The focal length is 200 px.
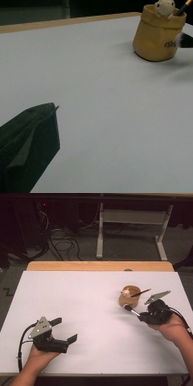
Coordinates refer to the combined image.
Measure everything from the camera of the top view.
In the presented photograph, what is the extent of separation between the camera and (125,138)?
200 mm

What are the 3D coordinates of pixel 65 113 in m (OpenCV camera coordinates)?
(-0.033, 0.019, 0.228)

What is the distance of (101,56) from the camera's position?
1.135ft

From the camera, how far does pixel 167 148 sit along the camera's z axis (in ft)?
0.62

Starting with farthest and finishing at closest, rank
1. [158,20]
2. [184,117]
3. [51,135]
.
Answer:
[158,20]
[184,117]
[51,135]

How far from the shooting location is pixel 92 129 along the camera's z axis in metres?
0.21

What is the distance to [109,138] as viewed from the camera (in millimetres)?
200

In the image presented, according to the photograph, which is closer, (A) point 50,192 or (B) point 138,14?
(A) point 50,192

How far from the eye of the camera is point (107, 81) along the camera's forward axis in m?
0.28

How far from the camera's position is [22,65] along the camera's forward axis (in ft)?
1.01

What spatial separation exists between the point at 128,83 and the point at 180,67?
115 mm

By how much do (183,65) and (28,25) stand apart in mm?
332

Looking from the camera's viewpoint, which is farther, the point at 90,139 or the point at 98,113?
the point at 98,113

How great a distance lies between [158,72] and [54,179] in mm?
223

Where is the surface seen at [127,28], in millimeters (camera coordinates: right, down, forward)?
(74, -165, 481)

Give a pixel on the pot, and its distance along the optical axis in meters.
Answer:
[157, 33], 0.310 meters

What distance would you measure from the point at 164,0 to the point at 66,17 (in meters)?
1.63

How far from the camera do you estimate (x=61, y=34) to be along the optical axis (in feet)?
1.36

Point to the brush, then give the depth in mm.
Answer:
(192, 42), 289 mm
